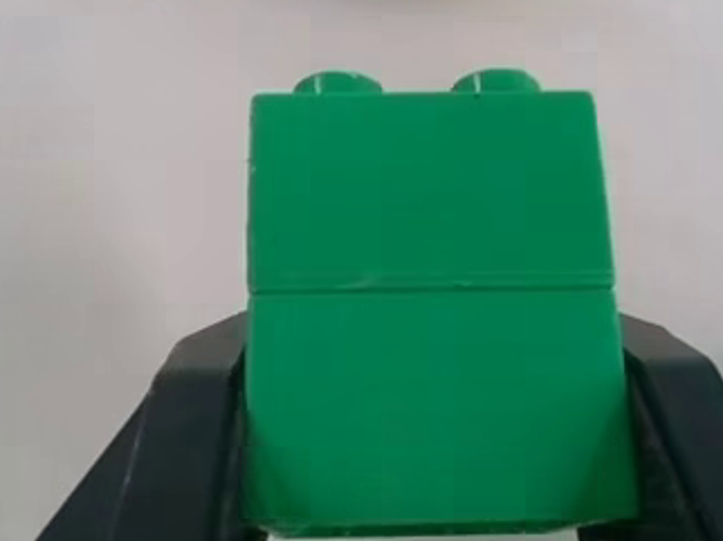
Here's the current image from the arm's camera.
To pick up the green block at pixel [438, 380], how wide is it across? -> 1.2 inches.
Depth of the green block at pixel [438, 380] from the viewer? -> 3.0 inches.
